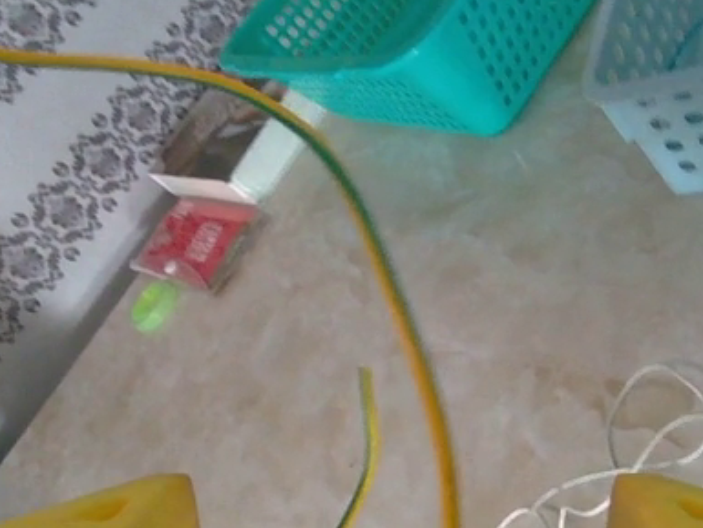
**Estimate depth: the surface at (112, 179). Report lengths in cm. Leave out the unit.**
72.5

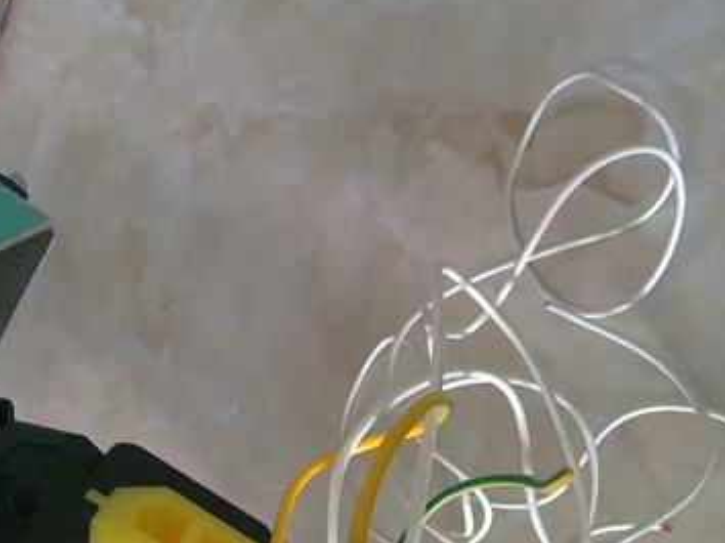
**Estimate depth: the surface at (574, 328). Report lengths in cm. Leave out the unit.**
18.7

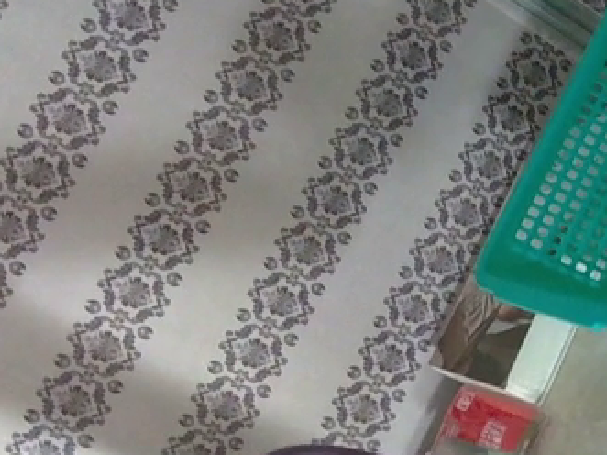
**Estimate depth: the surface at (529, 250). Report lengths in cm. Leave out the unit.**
56.7

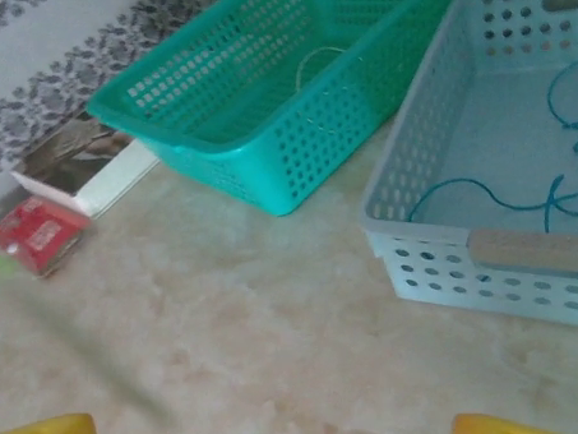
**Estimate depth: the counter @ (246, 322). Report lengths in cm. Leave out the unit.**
36.6

